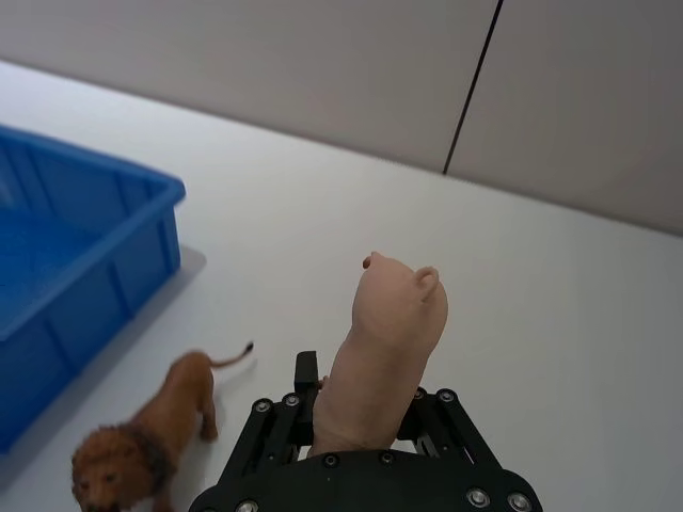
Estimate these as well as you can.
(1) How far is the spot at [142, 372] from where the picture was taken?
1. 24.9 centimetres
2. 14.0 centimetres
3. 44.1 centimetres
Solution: 1. 24.9 centimetres
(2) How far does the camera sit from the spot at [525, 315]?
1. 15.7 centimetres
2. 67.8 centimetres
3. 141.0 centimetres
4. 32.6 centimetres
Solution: 4. 32.6 centimetres
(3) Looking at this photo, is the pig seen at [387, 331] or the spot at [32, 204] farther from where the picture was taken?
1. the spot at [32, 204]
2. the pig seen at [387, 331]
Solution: 1. the spot at [32, 204]
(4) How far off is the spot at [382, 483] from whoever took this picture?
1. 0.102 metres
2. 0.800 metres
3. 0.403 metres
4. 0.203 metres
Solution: 1. 0.102 metres
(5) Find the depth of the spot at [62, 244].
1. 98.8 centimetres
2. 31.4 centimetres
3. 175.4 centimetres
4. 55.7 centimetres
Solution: 2. 31.4 centimetres
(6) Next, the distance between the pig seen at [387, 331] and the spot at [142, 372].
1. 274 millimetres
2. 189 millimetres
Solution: 2. 189 millimetres
